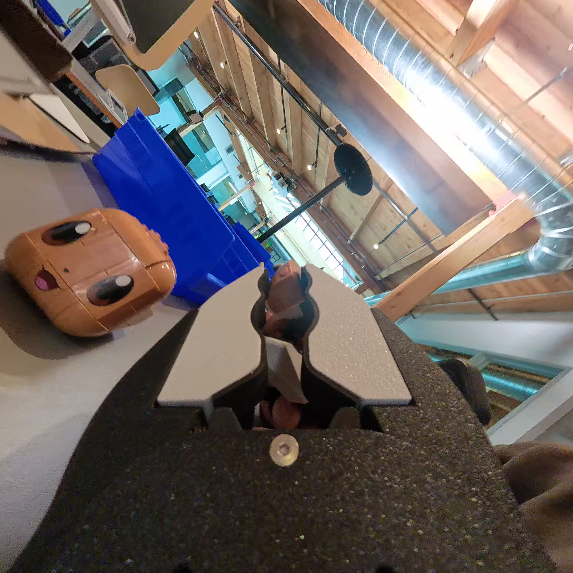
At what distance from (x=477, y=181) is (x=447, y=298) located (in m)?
3.219

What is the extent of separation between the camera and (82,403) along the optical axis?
116 millimetres

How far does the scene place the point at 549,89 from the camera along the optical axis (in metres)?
1.813

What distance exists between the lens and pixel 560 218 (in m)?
1.536

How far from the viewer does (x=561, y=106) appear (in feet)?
5.968

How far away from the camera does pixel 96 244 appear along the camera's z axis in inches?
4.95

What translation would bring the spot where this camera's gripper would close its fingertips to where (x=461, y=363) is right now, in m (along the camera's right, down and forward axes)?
(0.128, 0.065, 0.031)

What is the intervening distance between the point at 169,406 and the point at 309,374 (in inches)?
1.51

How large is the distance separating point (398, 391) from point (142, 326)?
19.9 cm

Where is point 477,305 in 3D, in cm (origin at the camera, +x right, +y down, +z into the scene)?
(307.6, 31.1, 388.0)

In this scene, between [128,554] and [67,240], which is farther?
[67,240]

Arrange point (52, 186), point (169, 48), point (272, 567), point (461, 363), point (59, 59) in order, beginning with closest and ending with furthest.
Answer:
point (272, 567), point (461, 363), point (52, 186), point (59, 59), point (169, 48)

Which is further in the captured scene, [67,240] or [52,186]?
[52,186]

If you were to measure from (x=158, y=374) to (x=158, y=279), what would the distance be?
8.4cm

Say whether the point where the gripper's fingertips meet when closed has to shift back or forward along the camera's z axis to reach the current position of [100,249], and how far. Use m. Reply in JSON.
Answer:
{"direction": "back", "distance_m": 0.018}

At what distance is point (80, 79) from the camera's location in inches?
51.70

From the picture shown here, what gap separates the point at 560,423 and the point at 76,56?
17.475 feet

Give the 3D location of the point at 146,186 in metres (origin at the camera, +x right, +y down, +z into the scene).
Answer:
(-0.187, -0.133, 0.320)

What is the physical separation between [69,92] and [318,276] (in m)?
2.042

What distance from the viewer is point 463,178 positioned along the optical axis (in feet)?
7.152

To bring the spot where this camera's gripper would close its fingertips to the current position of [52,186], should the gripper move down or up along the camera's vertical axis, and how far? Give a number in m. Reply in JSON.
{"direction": "up", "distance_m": 0.081}

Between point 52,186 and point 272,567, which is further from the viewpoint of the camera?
point 52,186

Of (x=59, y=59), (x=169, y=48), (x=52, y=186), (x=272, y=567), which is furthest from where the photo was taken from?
(x=169, y=48)

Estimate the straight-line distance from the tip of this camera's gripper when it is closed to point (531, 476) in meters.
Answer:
0.346

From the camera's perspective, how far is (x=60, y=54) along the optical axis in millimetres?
267

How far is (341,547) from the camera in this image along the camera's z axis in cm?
3.8

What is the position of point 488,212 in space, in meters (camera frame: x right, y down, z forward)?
(1.917, -0.699, 2.283)
